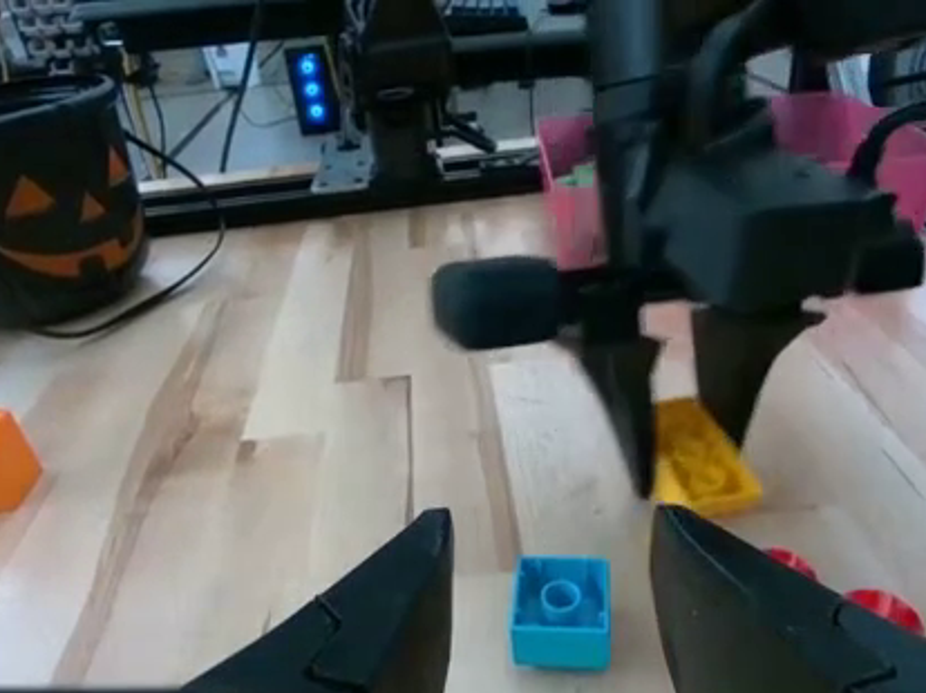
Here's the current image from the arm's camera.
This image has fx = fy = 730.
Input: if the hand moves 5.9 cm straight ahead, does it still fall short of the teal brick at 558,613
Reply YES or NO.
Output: YES
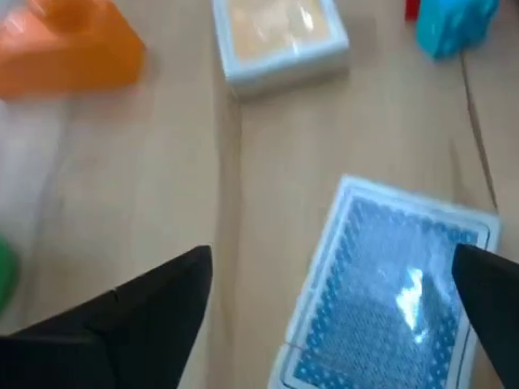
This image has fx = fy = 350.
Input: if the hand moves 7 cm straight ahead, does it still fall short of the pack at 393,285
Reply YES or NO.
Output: NO
